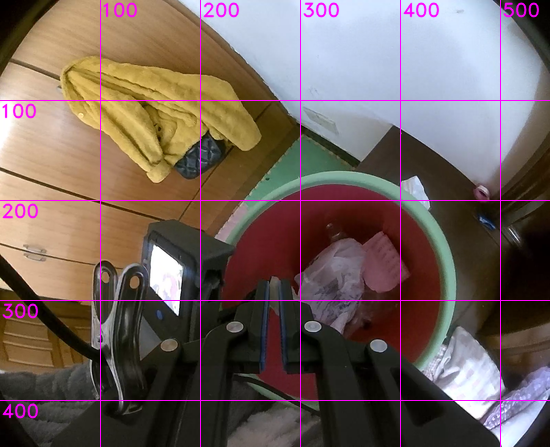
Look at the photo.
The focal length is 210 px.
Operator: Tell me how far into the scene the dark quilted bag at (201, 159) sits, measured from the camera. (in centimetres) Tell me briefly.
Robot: 77.4 centimeters.
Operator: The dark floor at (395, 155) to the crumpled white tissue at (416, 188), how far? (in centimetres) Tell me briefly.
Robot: About 10.6 centimeters.
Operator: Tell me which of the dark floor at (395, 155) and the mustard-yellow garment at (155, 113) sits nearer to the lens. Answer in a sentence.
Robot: The dark floor is in front.
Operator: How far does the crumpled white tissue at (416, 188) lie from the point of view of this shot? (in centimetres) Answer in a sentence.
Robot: It's 34.0 centimeters away.
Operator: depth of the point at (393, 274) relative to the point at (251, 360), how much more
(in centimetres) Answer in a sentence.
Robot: It's 19.9 centimeters farther away.
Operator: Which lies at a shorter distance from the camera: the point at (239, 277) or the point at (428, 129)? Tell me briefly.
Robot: The point at (239, 277), I think.
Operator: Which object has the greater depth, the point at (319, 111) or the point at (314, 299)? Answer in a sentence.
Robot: The point at (319, 111) is further away.
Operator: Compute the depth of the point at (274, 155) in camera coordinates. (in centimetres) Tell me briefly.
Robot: About 116.2 centimeters.
